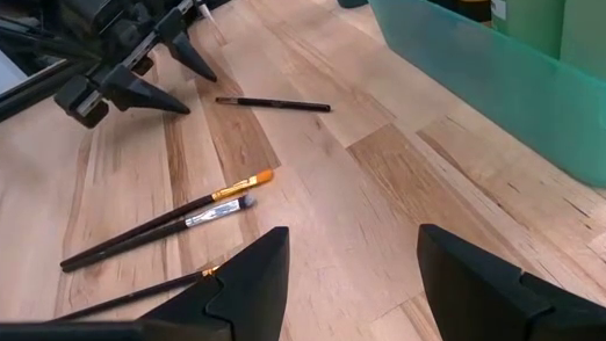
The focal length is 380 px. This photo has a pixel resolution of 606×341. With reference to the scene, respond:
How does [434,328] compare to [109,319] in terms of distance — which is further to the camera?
[109,319]

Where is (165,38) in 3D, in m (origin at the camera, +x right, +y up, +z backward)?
(-0.140, 0.135, -0.393)

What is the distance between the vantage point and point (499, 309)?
6.3 cm

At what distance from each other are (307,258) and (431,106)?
0.139m

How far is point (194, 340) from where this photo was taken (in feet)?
0.149

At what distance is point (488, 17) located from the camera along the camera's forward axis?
206 millimetres

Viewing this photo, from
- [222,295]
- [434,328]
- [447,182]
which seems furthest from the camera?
[447,182]

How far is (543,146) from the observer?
19.1 cm

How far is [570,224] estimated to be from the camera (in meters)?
0.167

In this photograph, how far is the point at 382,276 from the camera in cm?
18.6

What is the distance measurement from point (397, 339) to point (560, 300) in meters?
0.115

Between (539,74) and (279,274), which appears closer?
(279,274)

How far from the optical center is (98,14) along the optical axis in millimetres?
346

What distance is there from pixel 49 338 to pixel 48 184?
43.8cm

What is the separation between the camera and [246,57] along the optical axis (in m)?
0.438

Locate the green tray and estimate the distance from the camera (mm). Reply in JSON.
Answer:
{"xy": [549, 122], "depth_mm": 175}

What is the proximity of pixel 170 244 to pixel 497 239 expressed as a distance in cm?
20.7

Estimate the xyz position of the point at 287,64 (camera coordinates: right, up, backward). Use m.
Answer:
(-0.015, 0.109, -0.388)
